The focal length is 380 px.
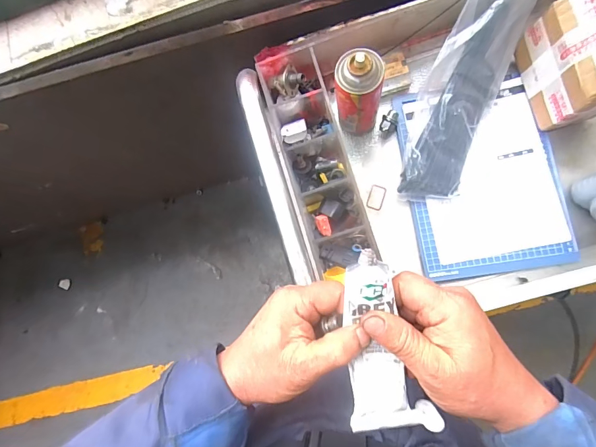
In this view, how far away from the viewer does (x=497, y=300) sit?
557 millimetres

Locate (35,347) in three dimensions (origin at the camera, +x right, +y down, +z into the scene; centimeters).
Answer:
(-101.8, 48.1, 145.3)

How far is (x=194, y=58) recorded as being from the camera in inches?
50.71

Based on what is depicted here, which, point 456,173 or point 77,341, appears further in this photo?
point 77,341

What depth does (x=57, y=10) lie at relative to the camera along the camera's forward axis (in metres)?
0.56

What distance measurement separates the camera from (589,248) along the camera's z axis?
559 mm

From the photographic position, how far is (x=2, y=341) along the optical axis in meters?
1.44

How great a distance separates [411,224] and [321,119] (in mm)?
229

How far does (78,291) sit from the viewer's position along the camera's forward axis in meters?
1.47

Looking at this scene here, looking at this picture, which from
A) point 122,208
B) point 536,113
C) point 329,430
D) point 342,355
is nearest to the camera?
point 342,355

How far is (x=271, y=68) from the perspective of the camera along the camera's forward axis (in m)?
0.58

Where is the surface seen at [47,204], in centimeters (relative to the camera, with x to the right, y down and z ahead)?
(-90.1, -7.0, 134.8)

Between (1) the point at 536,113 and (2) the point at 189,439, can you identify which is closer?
(2) the point at 189,439

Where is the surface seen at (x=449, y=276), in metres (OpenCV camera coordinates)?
(0.232, 0.081, 0.575)

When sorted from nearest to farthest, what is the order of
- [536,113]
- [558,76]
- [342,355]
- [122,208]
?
[342,355], [558,76], [536,113], [122,208]

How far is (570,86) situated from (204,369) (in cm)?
56.6

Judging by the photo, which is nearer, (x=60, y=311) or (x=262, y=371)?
(x=262, y=371)

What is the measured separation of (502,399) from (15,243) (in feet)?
5.48

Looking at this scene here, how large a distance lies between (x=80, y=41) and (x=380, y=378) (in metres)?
0.60

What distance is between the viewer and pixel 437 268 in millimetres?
583

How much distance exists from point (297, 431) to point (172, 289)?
1168 mm

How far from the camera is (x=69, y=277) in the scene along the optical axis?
1457 millimetres

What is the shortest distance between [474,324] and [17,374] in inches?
69.70
